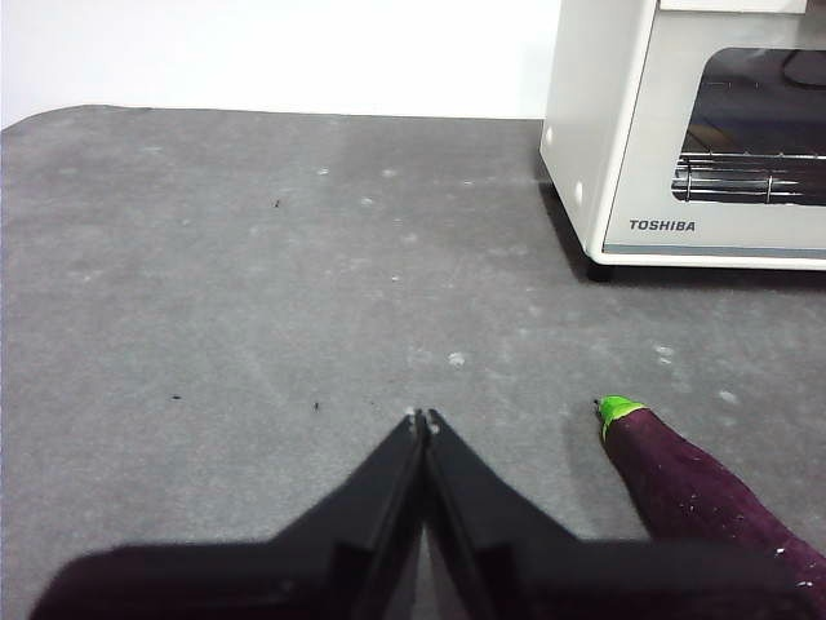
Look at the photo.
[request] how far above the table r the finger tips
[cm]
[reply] 12 cm
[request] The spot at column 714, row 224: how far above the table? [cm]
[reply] 6 cm
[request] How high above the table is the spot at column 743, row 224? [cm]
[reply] 6 cm
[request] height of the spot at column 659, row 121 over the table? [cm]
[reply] 12 cm
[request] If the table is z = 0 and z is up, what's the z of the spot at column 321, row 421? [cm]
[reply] 0 cm
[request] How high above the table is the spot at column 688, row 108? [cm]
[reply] 13 cm
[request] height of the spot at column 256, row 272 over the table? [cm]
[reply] 0 cm
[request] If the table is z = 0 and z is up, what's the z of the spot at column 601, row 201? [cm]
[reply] 7 cm
